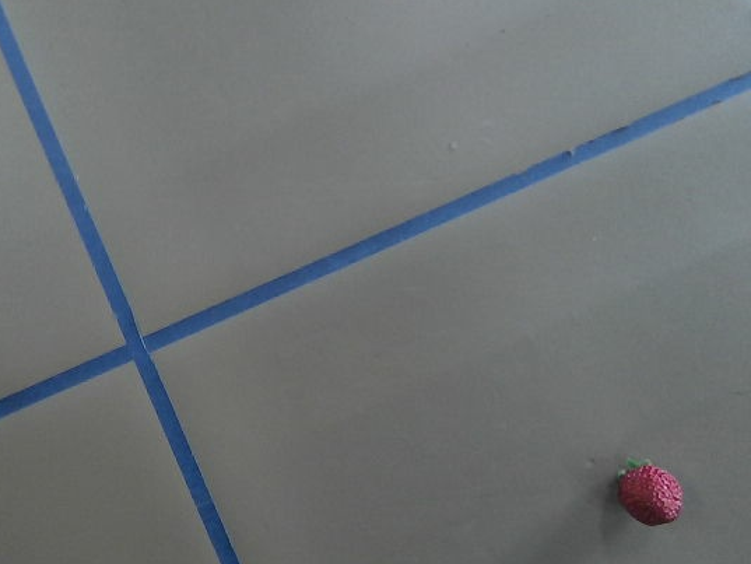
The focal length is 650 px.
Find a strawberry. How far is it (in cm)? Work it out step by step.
Pixel: (649, 491)
Opposite edges: (636, 518), (662, 470)
Size in the image = √((662 − 636)² + (518 − 470)²) = 55 px
Real size ≈ 2.9 cm
Distance from the camera = focal length × real size / size in the image = 650 × 2.9 / 55 = 34.3 cm
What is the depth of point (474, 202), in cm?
36.8
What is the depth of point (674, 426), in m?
0.363
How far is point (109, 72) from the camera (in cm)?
36.9
